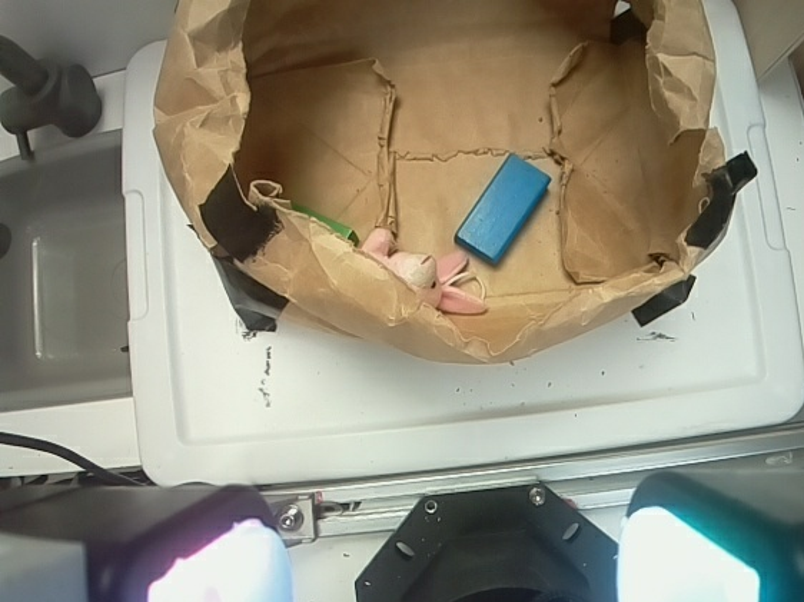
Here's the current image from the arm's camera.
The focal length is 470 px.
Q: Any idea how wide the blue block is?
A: 30 millimetres
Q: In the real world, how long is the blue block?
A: 65 millimetres
